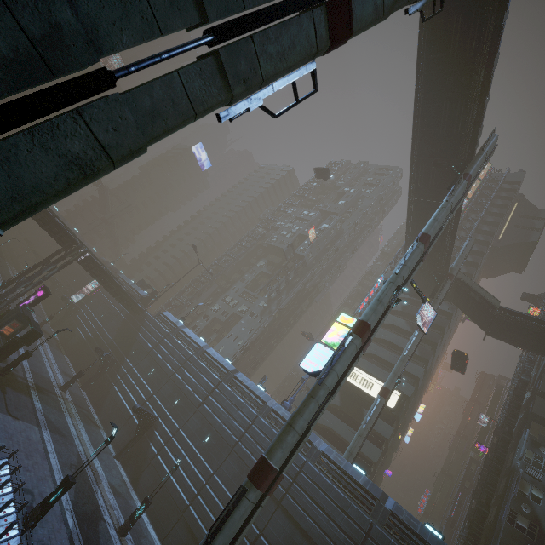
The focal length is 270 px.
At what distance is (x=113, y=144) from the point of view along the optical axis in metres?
4.20

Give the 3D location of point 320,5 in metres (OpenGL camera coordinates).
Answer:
(1.13, 6.26, -6.39)

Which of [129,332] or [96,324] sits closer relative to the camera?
[129,332]

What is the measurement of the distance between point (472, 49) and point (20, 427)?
44.7m

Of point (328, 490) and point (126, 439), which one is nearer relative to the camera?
point (328, 490)

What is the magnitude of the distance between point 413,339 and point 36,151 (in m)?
34.1

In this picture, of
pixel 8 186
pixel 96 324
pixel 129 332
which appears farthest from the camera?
pixel 96 324

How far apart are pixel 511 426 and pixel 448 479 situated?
123 feet

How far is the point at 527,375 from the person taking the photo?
1326 inches

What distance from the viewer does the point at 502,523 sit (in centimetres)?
2455

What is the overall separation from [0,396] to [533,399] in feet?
169

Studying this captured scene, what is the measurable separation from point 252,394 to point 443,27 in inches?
1454

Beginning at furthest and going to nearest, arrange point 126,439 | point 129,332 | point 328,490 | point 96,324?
1. point 96,324
2. point 129,332
3. point 126,439
4. point 328,490

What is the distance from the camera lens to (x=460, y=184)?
2306cm

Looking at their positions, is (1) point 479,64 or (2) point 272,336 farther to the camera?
(2) point 272,336

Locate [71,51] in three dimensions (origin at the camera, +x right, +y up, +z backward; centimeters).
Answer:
(-262, 288, -355)

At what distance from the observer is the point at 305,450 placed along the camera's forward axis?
79.4 feet

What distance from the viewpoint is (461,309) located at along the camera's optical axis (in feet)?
126

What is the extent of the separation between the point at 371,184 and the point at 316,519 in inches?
3009

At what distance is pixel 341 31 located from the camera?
693 centimetres

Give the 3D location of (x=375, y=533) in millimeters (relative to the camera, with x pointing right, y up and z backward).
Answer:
(7143, -18169, -18969)

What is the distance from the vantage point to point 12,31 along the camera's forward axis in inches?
124

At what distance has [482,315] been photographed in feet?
115
